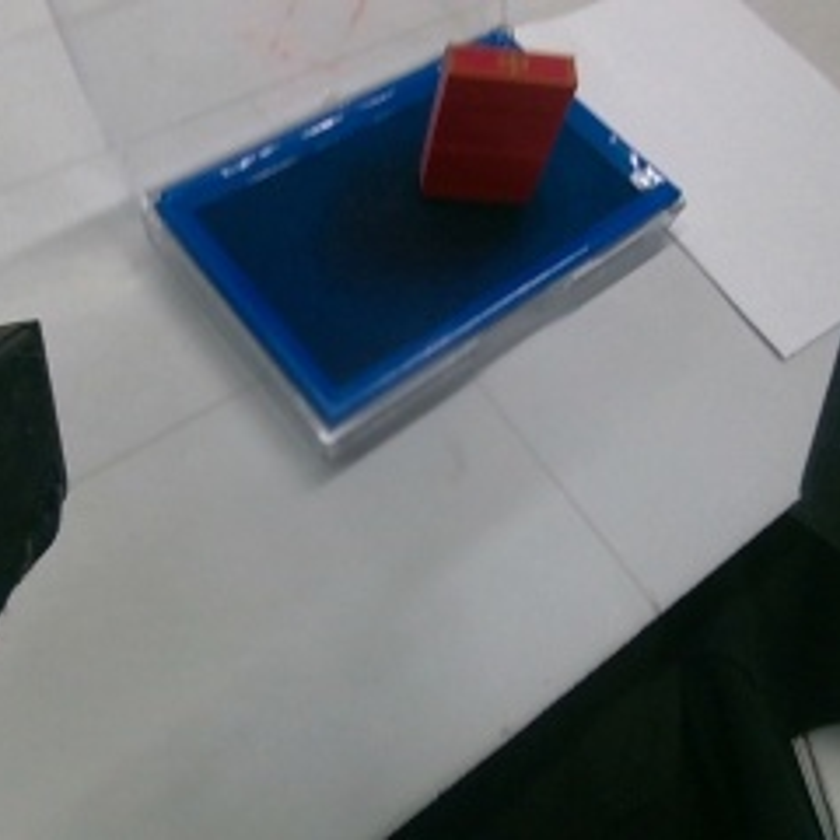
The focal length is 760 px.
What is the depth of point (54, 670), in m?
0.17
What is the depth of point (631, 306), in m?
0.23
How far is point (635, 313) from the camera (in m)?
0.23
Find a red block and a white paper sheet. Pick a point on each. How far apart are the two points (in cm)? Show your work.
Red block: at (509, 89), depth ~ 18.3 cm
White paper sheet: at (820, 218), depth ~ 25.0 cm
Offset across the image ~ 11.6 cm
Depth offset = 25.0 - 18.3 = 6.7 cm
Total distance = sqrt(offset across the image**2 + depth offset**2) = sqrt(11.6**2 + 6.7**2) = 13.4 cm
